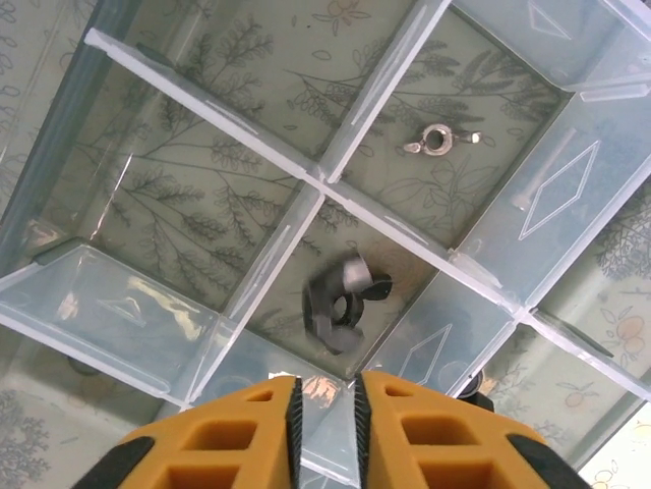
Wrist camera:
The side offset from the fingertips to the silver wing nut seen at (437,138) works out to 1.6 inches to the right.
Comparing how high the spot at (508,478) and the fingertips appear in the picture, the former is lower.
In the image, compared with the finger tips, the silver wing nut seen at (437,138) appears higher.
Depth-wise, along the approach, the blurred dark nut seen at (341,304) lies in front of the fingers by 2.8 inches.
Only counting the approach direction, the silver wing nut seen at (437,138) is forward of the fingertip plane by 3.4 inches.
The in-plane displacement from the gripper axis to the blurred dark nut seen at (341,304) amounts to 0.2 inches to the right and 0.9 inches down.
